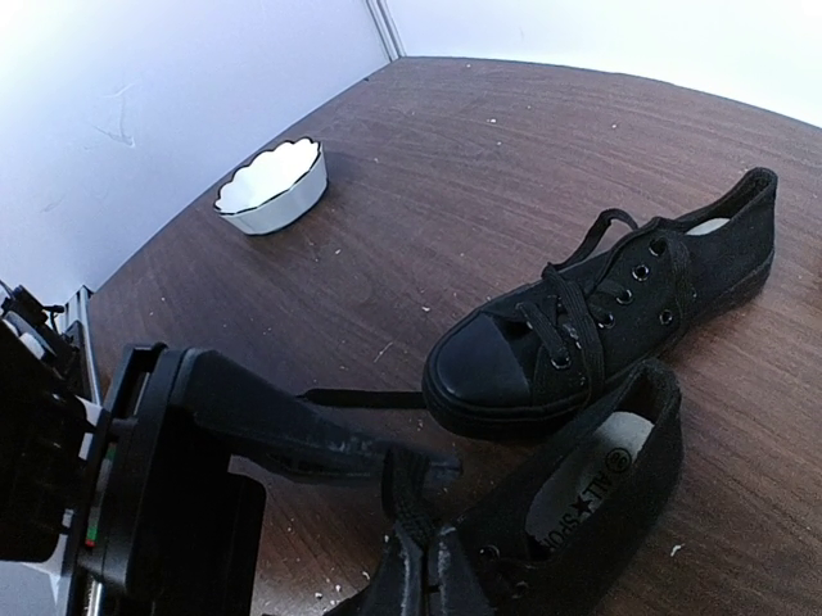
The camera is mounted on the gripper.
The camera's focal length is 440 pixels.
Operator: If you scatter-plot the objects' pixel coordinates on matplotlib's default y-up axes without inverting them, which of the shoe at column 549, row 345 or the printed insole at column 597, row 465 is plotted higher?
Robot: The printed insole.
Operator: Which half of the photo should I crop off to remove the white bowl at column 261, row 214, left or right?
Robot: Left.
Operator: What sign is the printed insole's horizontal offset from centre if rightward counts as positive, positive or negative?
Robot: Positive.
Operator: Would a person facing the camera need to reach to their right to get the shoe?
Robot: No.
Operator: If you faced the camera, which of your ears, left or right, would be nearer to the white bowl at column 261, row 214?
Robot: Right.
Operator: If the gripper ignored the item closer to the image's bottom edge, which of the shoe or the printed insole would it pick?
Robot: The shoe.
